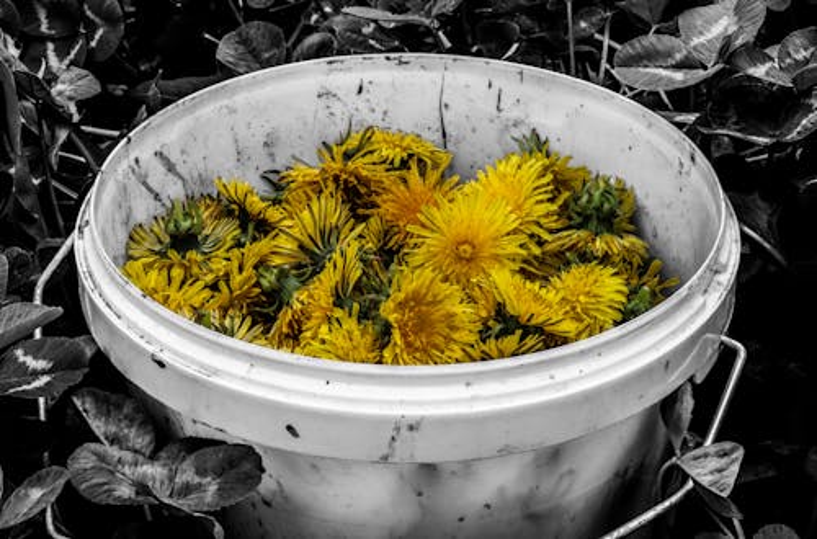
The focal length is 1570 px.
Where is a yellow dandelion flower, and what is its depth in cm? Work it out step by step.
Position in the image: (466, 237)
Edges: (412, 242), (522, 234)
Size in pixels = √((522 - 412)² + (242 - 234)²) = 110 px
Actual size ≈ 3.9 cm
Distance from the camera = focal length × actual size / size in pixels = 1570 × 3.9 / 110 = 55.7 cm
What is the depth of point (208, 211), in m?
0.610
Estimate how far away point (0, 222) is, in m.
0.635
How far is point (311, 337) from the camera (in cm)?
52.6
